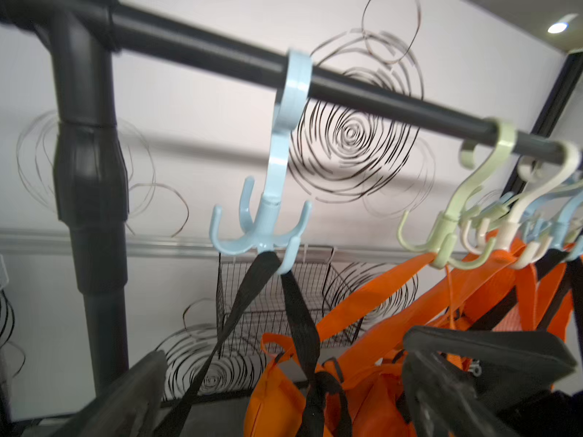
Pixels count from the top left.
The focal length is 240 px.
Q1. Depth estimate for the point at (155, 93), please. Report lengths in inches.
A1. 15.7 in

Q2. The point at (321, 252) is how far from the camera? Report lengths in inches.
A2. 22.4 in

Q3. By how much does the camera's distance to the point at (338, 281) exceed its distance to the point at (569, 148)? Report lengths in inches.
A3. 17.3 in

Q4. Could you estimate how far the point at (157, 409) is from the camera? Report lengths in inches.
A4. 3.4 in

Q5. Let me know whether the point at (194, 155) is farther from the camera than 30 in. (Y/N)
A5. N

